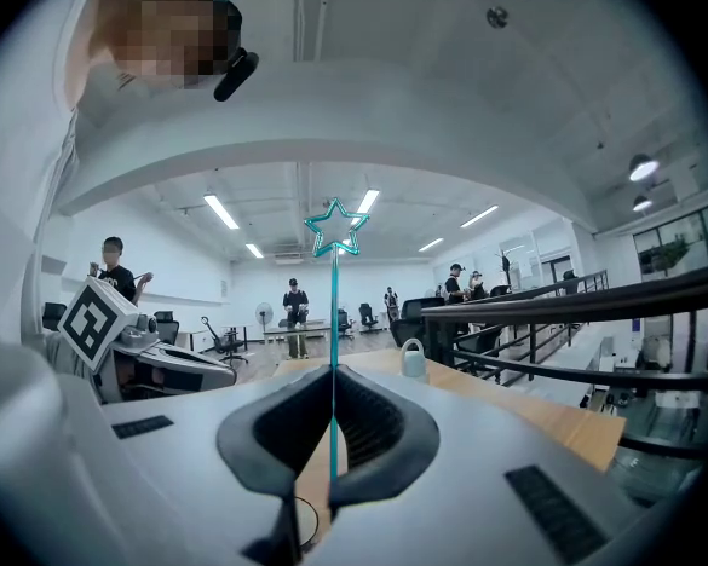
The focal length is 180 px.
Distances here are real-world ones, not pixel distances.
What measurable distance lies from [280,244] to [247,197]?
100.08 inches

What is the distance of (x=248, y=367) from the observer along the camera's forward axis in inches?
119.23

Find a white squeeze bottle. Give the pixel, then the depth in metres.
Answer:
(413, 358), 0.434 metres

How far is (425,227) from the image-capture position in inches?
221.78

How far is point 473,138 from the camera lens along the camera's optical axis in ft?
4.507

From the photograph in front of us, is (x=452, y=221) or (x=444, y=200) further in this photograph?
(x=452, y=221)

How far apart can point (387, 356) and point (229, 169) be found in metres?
3.376

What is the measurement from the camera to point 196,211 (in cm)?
291.7

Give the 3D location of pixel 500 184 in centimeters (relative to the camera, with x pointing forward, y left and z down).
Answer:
(160.3, -166.4, -108.0)

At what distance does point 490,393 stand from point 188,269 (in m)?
5.187

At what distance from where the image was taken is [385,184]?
345.0 cm

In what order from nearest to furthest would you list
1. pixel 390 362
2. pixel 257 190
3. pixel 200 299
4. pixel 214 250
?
pixel 390 362 < pixel 257 190 < pixel 200 299 < pixel 214 250

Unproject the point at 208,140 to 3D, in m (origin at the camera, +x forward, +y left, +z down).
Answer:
(0.811, 0.968, -0.963)

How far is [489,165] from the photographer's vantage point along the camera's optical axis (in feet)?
4.559

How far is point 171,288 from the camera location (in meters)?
2.730

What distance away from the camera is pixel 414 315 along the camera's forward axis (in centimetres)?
126.6

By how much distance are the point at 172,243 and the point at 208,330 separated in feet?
8.299
